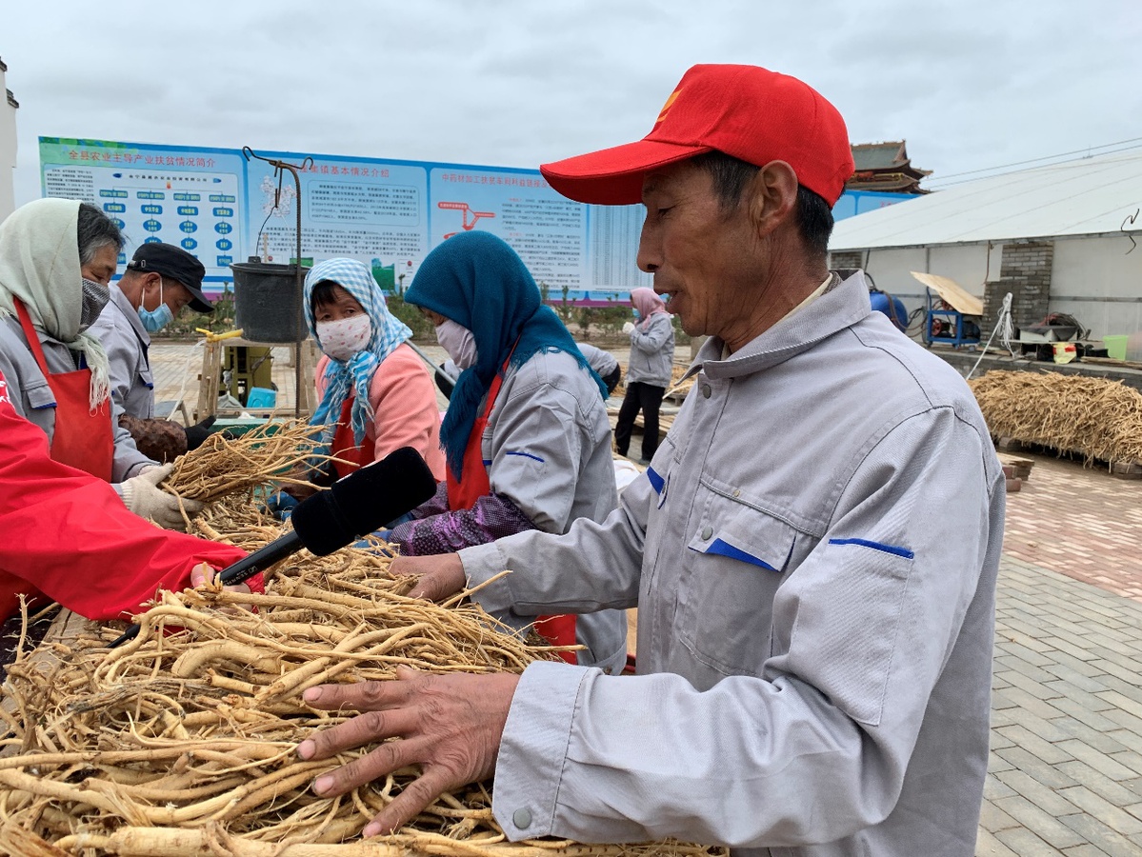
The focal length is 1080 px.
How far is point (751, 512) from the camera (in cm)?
92.5
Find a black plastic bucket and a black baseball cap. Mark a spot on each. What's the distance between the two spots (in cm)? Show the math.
Black plastic bucket: at (269, 303), depth ~ 310.4 cm
Black baseball cap: at (173, 269), depth ~ 273.6 cm
Offset in the image plane ~ 14.3 cm
Depth offset = 310.4 - 273.6 = 36.8 cm
Distance = sqrt(offset in the image plane**2 + depth offset**2) = sqrt(14.3**2 + 36.8**2) = 39.5 cm
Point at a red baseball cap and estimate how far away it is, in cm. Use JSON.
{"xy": [722, 127], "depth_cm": 94.2}
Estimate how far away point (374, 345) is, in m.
1.965
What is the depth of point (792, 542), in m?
0.897
